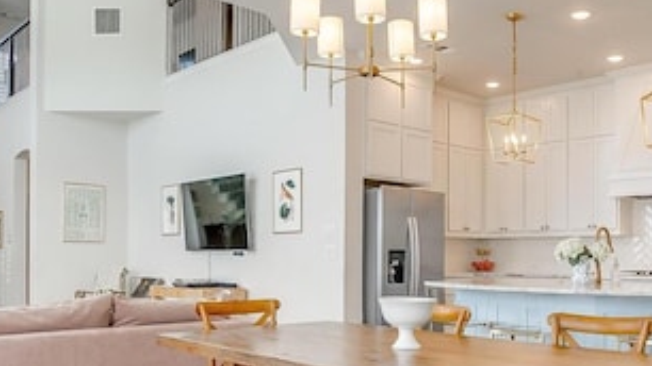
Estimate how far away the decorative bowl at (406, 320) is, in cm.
246.5
